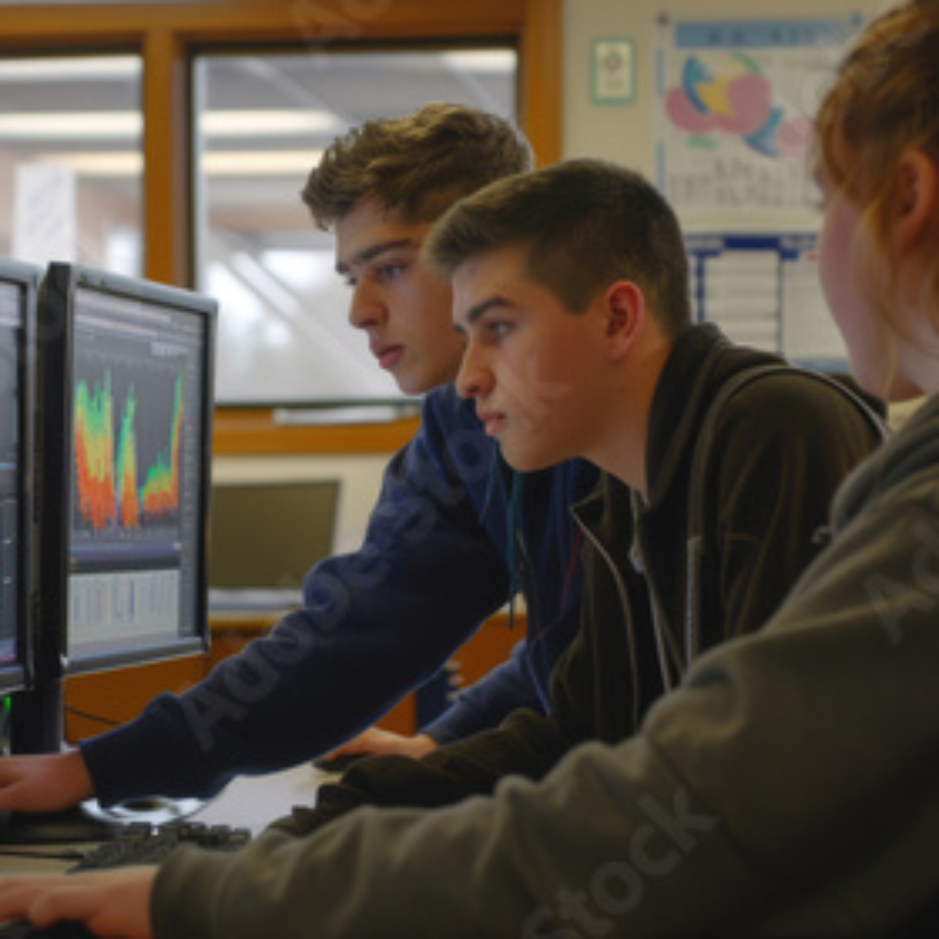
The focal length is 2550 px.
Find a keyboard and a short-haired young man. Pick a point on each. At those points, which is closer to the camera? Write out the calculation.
Keyboard: pixel (159, 843), depth ≈ 193.0 cm
Short-haired young man: pixel (407, 541), depth ≈ 248.4 cm
Compare the depths: 193.0 < 248.4
Answer: keyboard
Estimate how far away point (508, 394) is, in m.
2.100
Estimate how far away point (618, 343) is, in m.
2.118
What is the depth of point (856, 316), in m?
1.598
